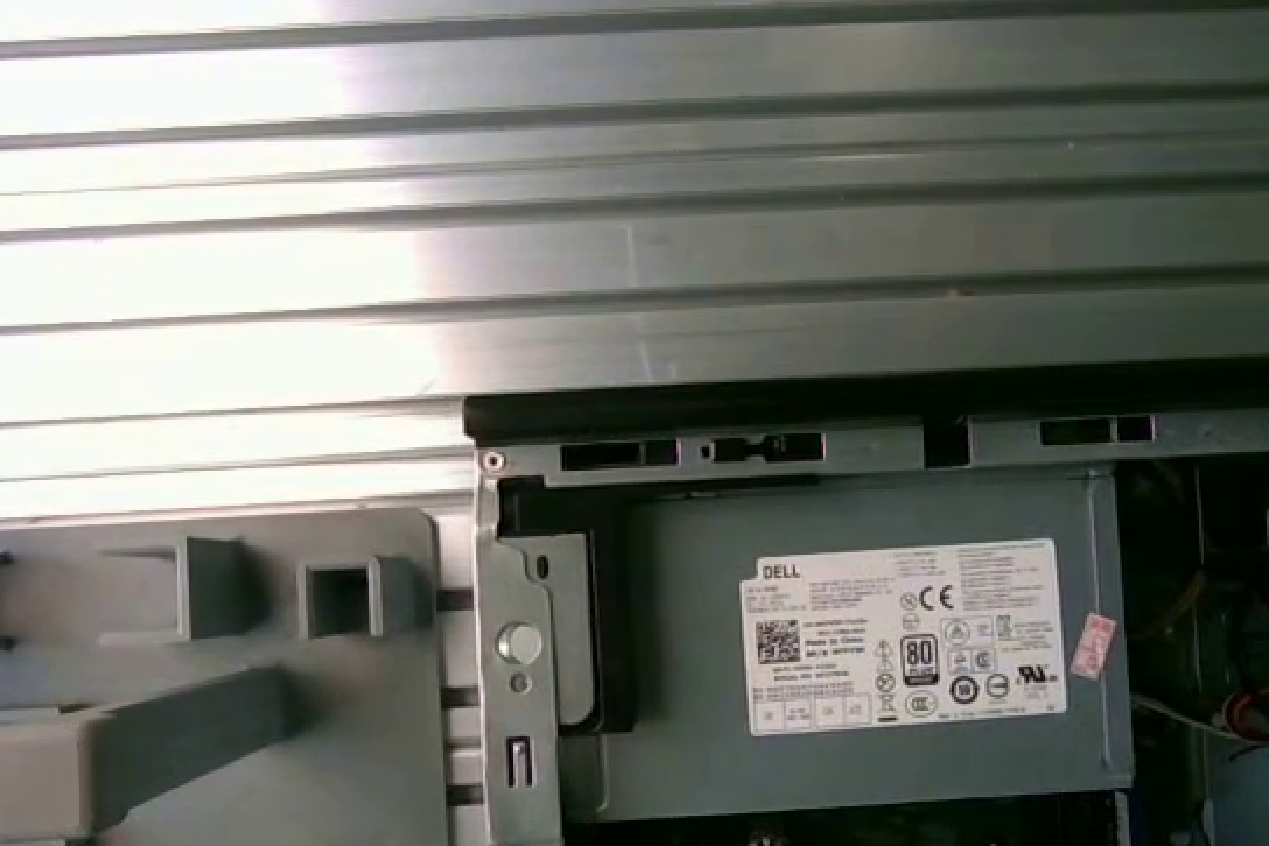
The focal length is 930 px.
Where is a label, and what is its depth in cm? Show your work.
Location: (922, 632)
Edge pixels: (744, 648), (1061, 627)
Apparent span = √((1061 - 744)² + (648 - 627)²) = 318 px
Physical span ≈ 7.7 cm
Depth = focal length · physical span / apparent span = 930 · 7.7 / 318 = 22.5 cm
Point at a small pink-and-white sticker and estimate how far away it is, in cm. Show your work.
Location: (1092, 649)
Edge pixels: (1083, 677), (1104, 618)
Apparent span = √((1104 - 1083)² + (677 - 618)²) = 63 px
Physical span ≈ 1.5 cm
Depth = focal length · physical span / apparent span = 930 · 1.5 / 63 = 22.1 cm
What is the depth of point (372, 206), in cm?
38.1
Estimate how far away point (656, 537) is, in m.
0.22
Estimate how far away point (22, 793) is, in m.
0.23
